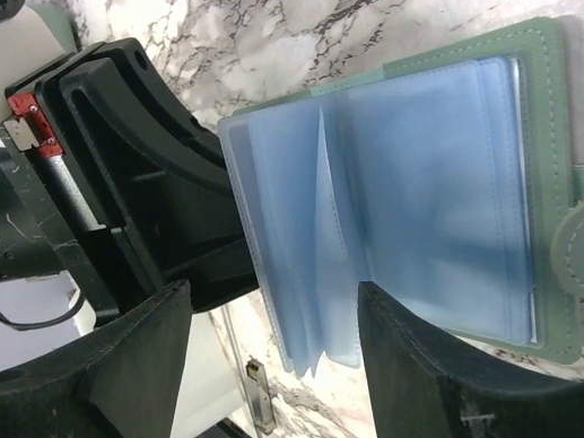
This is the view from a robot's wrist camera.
deeper object, the surface at <154, 218> vs the surface at <467, 352> = The surface at <154, 218>.
the surface at <408, 396> distance to camera = 8.3cm.
lens-to-surface at <159, 250> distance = 16.8cm.
range to the surface at <514, 306> = 14.9cm.
